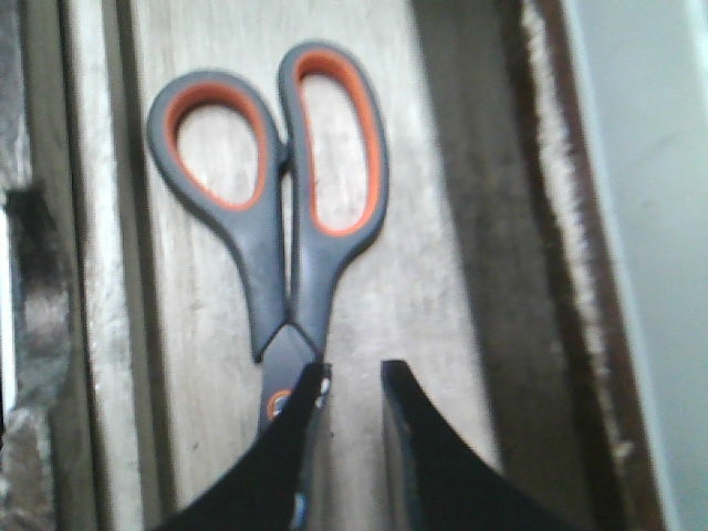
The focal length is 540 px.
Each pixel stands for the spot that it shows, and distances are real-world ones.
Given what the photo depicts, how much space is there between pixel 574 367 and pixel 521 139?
2.17 inches

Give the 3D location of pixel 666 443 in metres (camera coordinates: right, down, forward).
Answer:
(0.060, 0.037, 0.107)

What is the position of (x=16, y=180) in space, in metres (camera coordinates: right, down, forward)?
(-0.067, -0.014, 0.108)

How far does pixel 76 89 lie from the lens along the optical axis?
0.135 meters

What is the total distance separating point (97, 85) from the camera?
13.8cm

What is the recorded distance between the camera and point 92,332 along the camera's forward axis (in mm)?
127

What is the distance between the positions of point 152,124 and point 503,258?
0.120m

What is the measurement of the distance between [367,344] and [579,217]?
87 mm

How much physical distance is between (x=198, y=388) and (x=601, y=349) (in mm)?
116

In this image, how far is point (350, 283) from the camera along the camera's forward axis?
18.3 cm

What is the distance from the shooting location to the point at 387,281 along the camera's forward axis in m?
0.186

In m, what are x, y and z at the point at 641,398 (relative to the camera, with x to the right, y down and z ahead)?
(0.056, 0.029, 0.108)

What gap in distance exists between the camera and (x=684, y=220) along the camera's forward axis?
99 mm

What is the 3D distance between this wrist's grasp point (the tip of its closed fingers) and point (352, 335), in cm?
6.2

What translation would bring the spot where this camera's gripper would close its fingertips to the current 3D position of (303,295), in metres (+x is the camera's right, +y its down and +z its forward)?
(-0.018, -0.018, 0.057)

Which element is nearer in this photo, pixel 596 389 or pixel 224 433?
pixel 596 389

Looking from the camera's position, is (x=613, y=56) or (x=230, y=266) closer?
(x=613, y=56)

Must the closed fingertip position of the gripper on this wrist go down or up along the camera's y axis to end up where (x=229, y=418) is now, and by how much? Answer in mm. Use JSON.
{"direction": "down", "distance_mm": 19}

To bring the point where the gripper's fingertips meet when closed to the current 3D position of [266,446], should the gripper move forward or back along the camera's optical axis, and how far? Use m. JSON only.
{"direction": "back", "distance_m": 0.036}

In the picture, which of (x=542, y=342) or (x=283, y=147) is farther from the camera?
(x=283, y=147)

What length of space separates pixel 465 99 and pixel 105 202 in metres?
0.116

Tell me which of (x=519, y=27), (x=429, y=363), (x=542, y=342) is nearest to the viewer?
(x=519, y=27)

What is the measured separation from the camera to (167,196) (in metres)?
0.176

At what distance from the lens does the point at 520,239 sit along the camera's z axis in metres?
0.167

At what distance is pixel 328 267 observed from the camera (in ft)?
0.580

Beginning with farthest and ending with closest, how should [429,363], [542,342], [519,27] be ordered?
[429,363] > [542,342] > [519,27]
